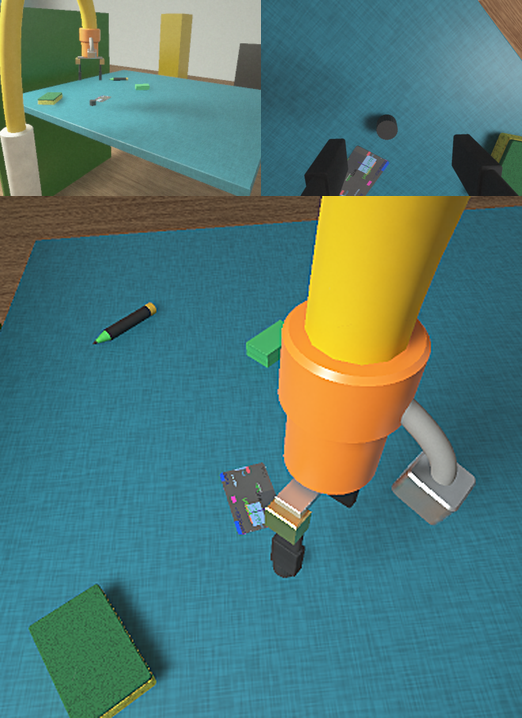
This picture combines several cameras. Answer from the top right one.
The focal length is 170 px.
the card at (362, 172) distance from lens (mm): 249
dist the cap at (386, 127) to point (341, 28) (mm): 125
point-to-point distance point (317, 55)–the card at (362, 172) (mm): 170
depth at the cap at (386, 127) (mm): 210
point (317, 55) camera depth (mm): 202
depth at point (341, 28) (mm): 196
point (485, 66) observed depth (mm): 217
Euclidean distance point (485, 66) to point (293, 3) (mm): 235
